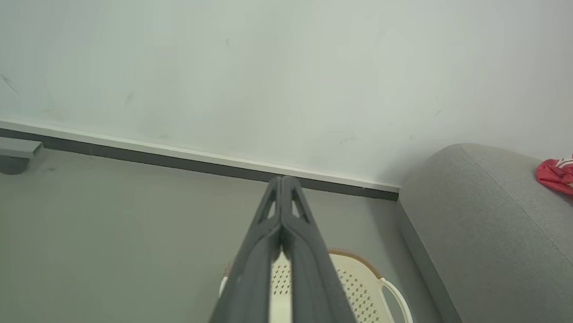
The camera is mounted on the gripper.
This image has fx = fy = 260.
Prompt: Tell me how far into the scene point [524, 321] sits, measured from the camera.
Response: Around 40.2 centimeters.

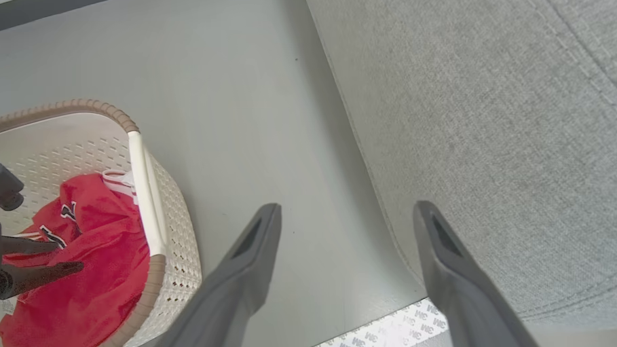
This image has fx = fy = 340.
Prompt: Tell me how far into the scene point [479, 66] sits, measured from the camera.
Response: Around 13.2 centimeters.

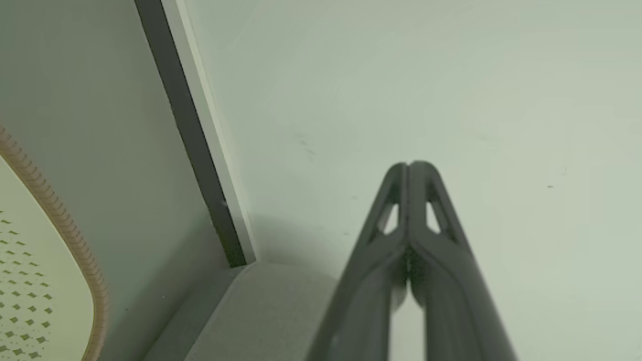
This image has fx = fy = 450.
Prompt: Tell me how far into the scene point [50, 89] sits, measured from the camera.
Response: Around 53.1 centimeters.

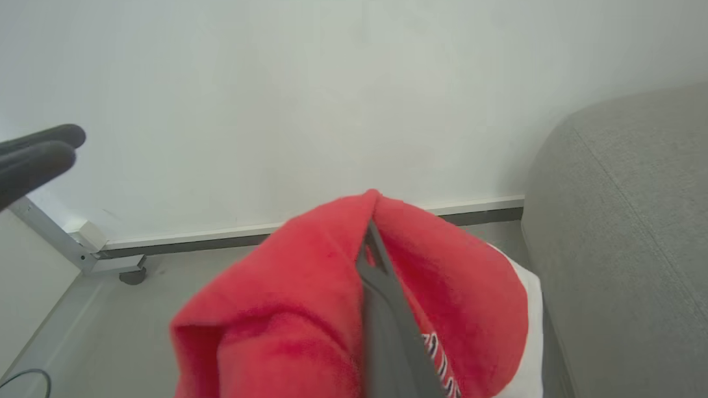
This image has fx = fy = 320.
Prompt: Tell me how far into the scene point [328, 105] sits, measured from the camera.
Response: Around 57.4 centimeters.

